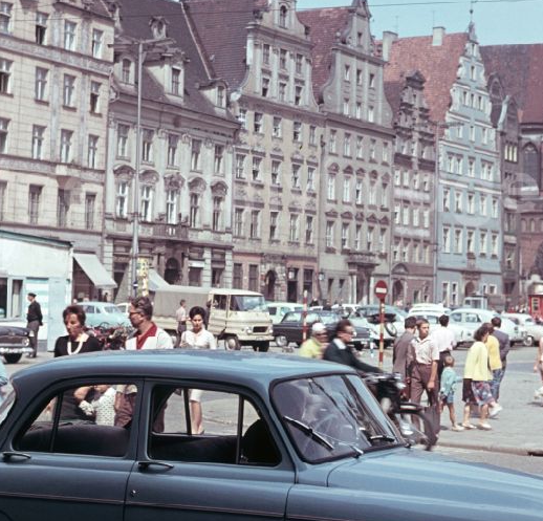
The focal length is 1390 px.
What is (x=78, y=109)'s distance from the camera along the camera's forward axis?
213ft

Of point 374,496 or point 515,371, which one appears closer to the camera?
point 374,496

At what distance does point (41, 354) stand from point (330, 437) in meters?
37.0

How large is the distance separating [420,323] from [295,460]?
15.0 m

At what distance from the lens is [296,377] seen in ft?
22.2

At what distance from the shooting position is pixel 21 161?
2436 inches

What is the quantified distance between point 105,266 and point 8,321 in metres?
26.2

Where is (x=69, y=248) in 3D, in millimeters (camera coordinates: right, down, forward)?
(-6423, -368, 44255)

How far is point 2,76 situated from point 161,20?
13007 millimetres

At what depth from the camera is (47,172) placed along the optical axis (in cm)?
6313

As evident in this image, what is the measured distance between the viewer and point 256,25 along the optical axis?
76963mm

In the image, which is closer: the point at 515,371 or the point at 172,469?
the point at 172,469

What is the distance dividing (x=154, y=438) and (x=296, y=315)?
46328 mm

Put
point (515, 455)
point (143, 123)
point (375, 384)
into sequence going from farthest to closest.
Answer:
point (143, 123), point (515, 455), point (375, 384)

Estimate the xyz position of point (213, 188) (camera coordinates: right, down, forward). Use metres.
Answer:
(-3.14, -3.90, 74.90)

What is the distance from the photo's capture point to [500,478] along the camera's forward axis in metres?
6.54

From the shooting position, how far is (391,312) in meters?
54.3

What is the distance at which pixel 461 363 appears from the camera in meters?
43.7

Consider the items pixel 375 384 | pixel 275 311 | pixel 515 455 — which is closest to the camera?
pixel 375 384

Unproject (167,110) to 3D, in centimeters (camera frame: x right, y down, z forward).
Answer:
(-532, -764, 7064)

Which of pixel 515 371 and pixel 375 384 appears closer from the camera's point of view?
pixel 375 384

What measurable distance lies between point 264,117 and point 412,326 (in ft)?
191

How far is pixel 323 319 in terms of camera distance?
49.5 meters
